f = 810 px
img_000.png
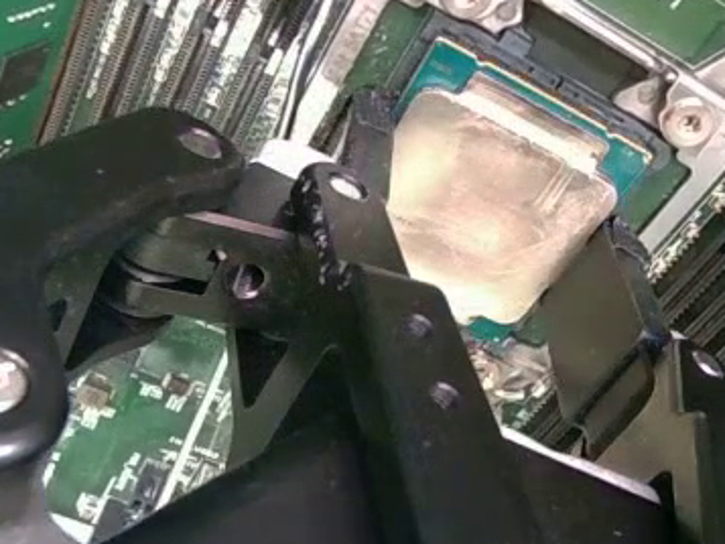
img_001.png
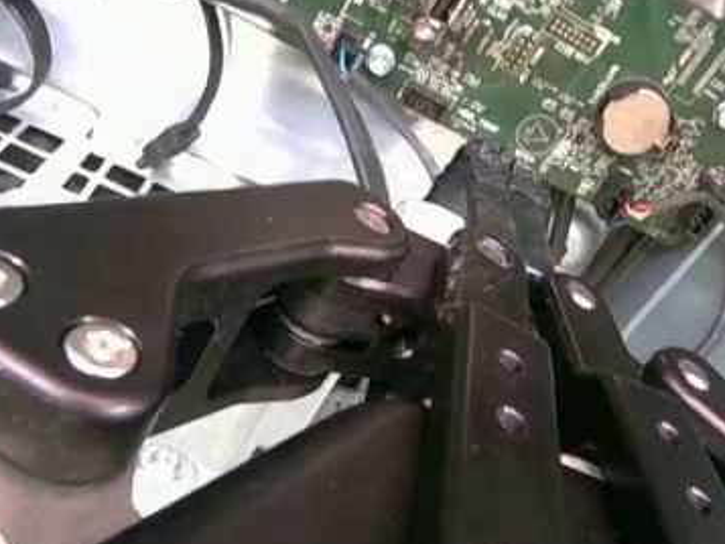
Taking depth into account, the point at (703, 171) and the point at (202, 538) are 0.21 meters apart.
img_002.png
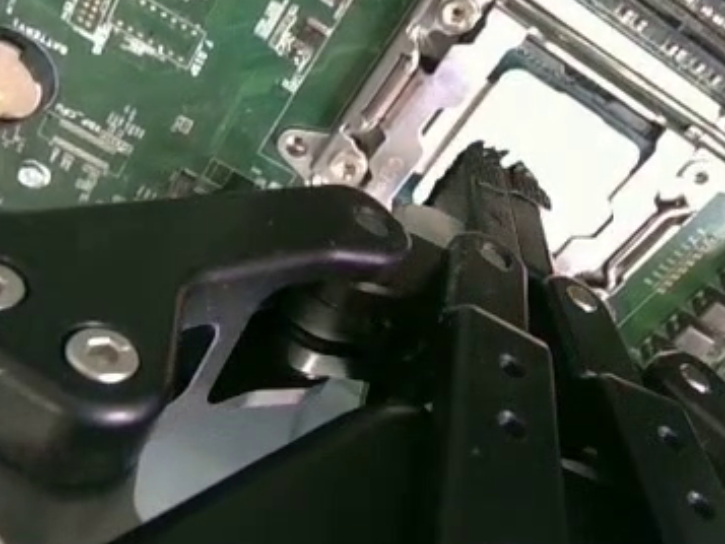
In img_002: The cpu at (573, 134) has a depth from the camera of 0.18 meters.
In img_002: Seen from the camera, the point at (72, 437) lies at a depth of 0.07 meters.
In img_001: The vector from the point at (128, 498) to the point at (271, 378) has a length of 0.04 meters.
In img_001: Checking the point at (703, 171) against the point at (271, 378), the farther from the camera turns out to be the point at (703, 171).
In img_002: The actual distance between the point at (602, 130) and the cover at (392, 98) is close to 0.05 meters.
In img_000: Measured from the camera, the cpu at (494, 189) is 0.14 meters away.
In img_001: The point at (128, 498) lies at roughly 0.07 meters from the camera.
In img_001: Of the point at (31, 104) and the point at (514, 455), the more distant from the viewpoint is the point at (31, 104).
